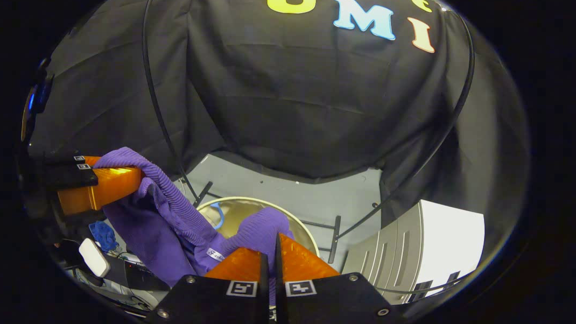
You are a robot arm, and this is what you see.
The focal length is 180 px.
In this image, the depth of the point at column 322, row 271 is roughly 8.5 cm.
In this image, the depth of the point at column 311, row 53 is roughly 64.1 cm.
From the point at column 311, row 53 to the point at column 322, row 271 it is 85.5 cm.
